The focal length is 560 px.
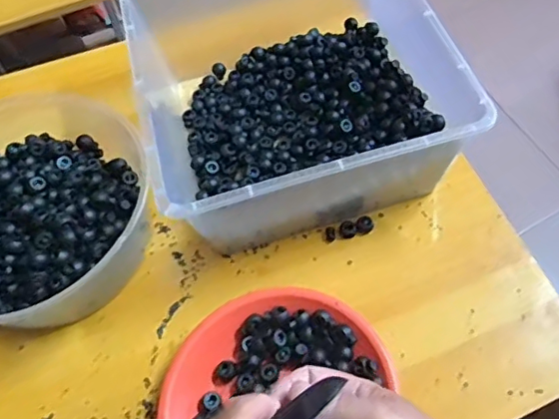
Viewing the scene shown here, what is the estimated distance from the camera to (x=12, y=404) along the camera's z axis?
0.537m

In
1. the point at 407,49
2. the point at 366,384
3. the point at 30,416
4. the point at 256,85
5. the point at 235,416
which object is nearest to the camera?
the point at 235,416

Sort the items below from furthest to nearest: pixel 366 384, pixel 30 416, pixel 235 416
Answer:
pixel 30 416 → pixel 366 384 → pixel 235 416

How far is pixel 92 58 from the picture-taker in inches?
26.87

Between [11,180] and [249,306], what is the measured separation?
261mm

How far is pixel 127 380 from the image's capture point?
21.08 inches

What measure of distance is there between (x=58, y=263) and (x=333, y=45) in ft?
1.225

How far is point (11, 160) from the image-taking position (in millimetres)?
586

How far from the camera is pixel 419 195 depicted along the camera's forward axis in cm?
58.9

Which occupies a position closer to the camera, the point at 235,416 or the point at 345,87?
the point at 235,416

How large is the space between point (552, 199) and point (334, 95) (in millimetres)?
734

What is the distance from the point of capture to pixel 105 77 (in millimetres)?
690

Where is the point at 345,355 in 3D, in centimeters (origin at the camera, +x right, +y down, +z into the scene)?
(6.0, 12.7, 50.4)

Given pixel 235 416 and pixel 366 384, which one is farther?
pixel 366 384

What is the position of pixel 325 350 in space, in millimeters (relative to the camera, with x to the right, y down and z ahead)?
(43, 124, 513)

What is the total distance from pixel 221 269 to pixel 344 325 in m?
0.140

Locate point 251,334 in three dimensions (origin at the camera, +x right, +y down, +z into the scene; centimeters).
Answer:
(-2.4, 11.2, 52.6)

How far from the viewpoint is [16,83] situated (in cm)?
65.9

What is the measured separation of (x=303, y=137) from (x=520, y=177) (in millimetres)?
764

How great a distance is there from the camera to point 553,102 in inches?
49.36

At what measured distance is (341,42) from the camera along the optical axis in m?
0.644

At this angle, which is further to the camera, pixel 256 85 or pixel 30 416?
pixel 256 85

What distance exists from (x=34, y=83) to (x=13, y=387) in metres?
0.330
